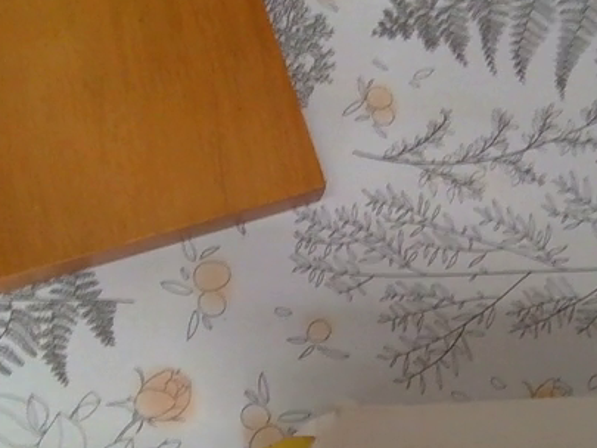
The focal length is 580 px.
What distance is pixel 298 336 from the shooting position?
204 millimetres

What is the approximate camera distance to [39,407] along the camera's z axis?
190mm

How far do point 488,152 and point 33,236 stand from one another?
0.170 meters

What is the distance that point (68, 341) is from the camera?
0.196m

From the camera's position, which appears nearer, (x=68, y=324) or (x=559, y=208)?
(x=68, y=324)

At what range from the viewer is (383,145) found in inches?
8.87

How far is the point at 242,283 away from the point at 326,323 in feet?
0.110

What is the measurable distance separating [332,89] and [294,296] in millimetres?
83

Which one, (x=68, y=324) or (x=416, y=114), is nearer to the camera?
(x=68, y=324)

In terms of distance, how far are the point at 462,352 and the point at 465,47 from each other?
0.125 metres

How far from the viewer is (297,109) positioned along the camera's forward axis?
20.5 cm

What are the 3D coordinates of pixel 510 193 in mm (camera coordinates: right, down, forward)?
(84, -12, 226)

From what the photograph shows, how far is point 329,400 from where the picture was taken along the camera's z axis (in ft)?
0.656

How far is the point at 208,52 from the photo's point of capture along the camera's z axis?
207mm

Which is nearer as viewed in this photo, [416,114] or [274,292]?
[274,292]

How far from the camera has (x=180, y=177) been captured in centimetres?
19.5

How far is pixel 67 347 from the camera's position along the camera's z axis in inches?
7.68

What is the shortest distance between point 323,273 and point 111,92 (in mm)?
97

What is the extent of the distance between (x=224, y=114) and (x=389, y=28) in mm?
83

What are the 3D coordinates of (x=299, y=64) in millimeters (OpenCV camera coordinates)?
(1, -63, 229)

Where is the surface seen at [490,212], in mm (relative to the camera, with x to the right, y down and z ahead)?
(75, -4, 223)
